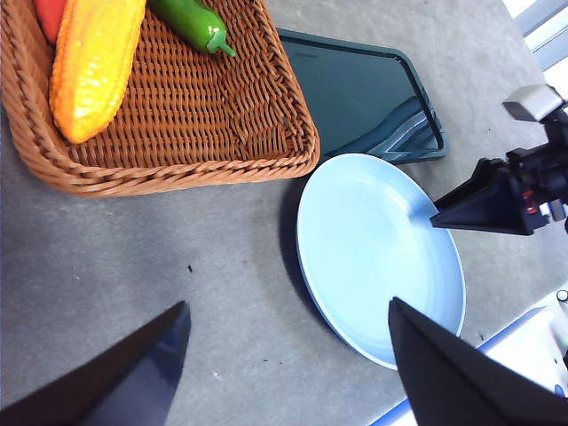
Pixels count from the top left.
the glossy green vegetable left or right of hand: left
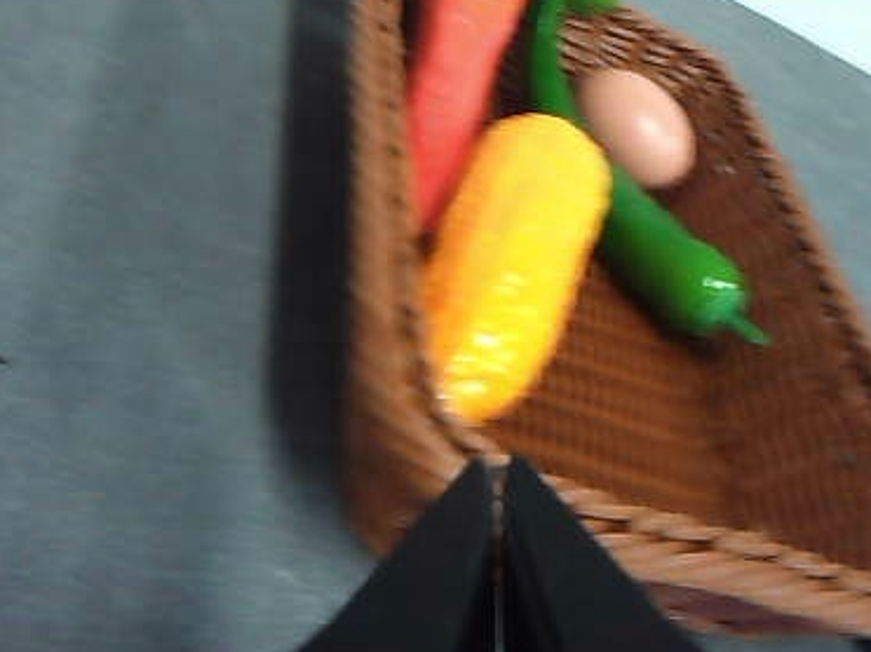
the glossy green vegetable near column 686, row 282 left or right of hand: right
